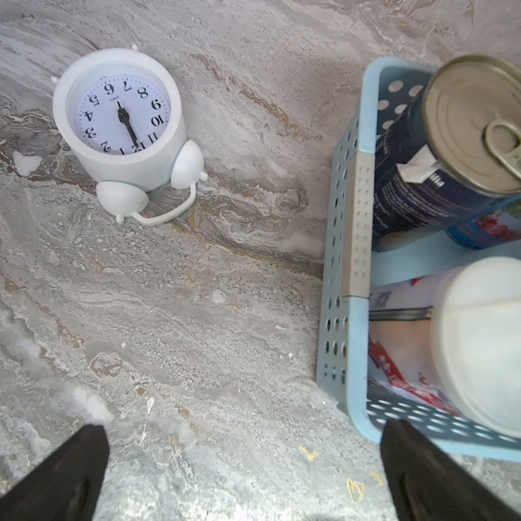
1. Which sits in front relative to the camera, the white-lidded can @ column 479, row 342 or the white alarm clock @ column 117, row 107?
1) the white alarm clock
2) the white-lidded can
2
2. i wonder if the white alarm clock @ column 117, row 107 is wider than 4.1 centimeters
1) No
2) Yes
2
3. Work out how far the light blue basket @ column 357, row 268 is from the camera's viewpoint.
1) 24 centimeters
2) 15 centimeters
2
